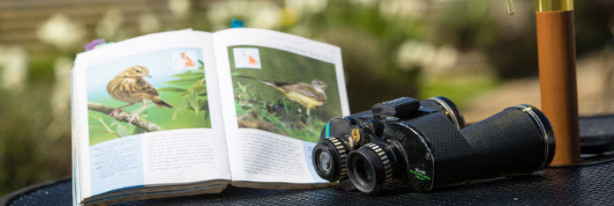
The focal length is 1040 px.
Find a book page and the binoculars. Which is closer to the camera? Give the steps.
Book page: pixel (151, 112), depth: about 111.4 cm
Binoculars: pixel (430, 146), depth: about 101.1 cm
Compare the depths: 101.1 < 111.4
Answer: binoculars
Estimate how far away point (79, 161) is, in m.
1.10
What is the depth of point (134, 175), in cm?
107.2
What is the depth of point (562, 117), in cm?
110.6
